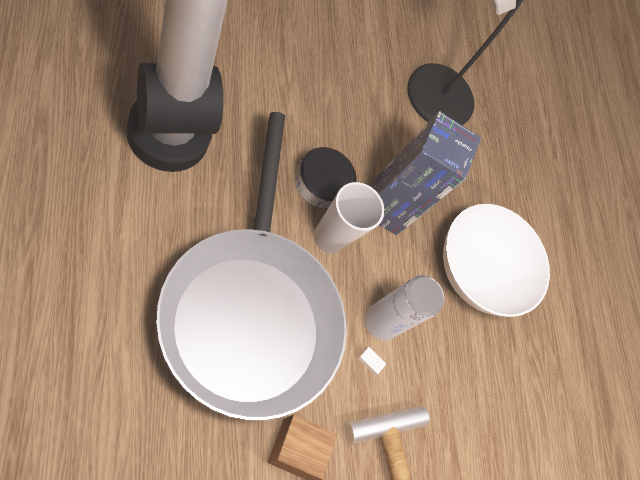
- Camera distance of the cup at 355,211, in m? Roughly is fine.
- 0.94 m
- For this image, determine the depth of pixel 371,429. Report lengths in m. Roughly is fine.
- 0.87 m
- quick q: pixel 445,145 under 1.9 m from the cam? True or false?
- true
